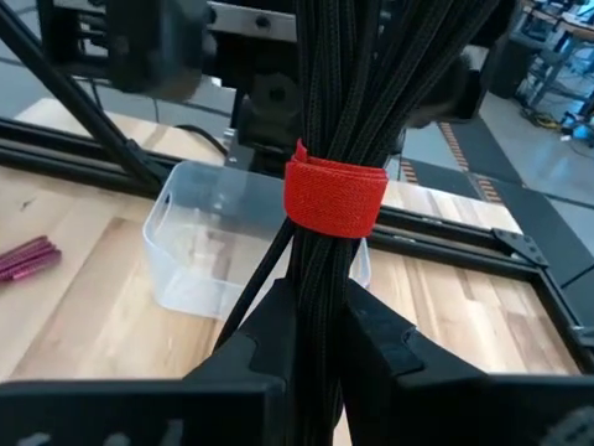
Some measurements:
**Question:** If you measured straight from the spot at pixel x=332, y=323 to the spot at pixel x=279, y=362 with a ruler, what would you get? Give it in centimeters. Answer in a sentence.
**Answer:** The Euclidean distance from the spot at pixel x=332, y=323 to the spot at pixel x=279, y=362 measures 3.1 cm.

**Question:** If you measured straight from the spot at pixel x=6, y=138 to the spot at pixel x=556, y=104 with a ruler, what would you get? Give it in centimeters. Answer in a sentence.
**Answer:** The Euclidean distance from the spot at pixel x=6, y=138 to the spot at pixel x=556, y=104 measures 489.4 cm.

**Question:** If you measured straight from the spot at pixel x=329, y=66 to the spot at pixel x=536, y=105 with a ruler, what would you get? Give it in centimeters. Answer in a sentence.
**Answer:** The Euclidean distance from the spot at pixel x=329, y=66 to the spot at pixel x=536, y=105 measures 480.0 cm.

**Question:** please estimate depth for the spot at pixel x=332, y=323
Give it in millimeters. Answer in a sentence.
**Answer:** The estimated depth of the spot at pixel x=332, y=323 from the camera is 91 mm.

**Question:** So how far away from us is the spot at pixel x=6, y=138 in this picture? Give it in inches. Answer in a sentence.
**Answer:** The spot at pixel x=6, y=138 appears at a camera distance of 18.7 in.

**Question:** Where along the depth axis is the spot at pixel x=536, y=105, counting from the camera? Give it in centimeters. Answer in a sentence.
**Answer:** The spot at pixel x=536, y=105 lies at roughly 409.5 cm from the camera.

